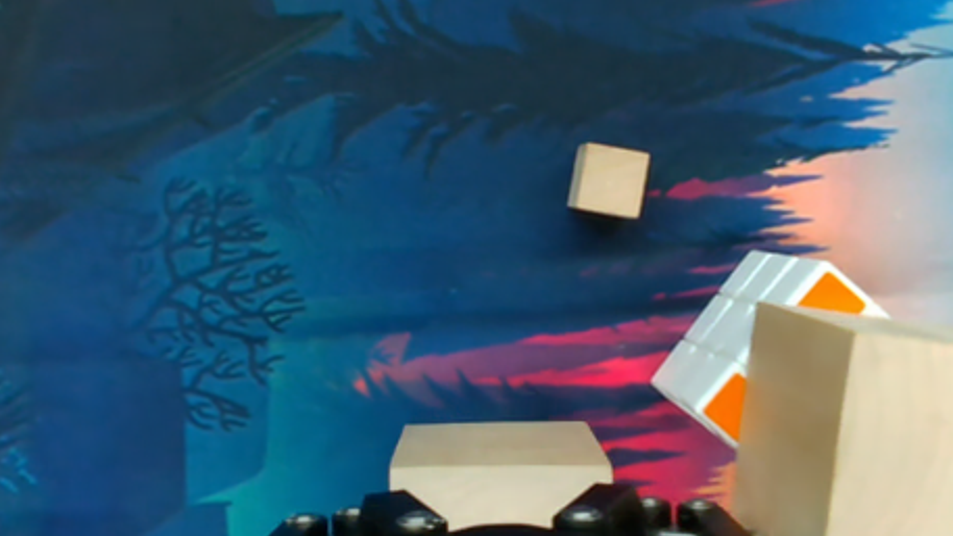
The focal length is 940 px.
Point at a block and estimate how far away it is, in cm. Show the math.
Position in the image: (499, 474)
Endpoints: (388, 477), (611, 471)
Size in the image = √((611 − 388)² + (477 − 471)²) = 223 px
Physical size ≈ 5.8 cm
Depth = focal length × physical size ÷ size in the image = 940 × 5.8 ÷ 223 = 24.4 cm
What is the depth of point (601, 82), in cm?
30.4
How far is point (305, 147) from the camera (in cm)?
29.8
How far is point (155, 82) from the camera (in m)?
0.29
